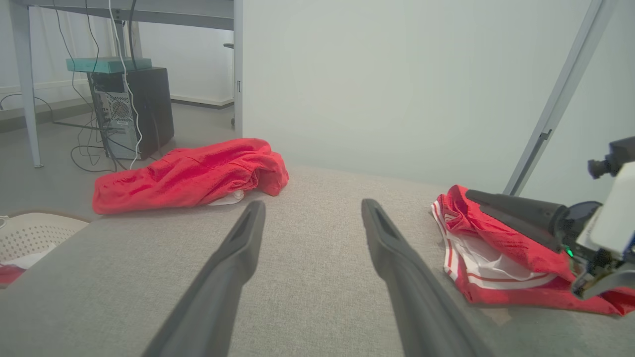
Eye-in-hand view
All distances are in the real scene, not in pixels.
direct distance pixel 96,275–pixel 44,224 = 26.6 inches
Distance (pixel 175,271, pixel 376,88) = 27.8 inches
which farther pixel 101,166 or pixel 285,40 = pixel 101,166
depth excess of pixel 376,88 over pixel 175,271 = 18.9 inches
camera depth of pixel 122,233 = 11.8 inches
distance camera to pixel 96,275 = 9.7 inches
